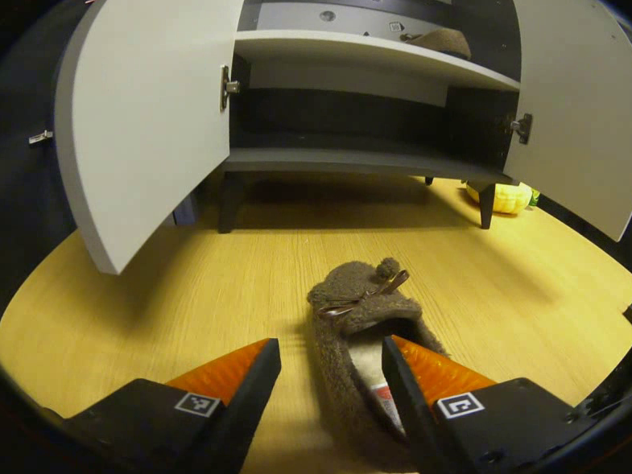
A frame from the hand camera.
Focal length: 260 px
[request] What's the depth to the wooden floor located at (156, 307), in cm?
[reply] 22.3 centimetres
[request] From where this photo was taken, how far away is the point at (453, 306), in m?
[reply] 0.244 metres
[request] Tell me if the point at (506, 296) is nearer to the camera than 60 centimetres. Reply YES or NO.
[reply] YES
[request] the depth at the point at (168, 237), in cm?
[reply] 33.4 centimetres
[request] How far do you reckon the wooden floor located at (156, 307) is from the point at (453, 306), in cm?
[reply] 31.6 centimetres
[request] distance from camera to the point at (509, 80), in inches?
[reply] 9.5 inches
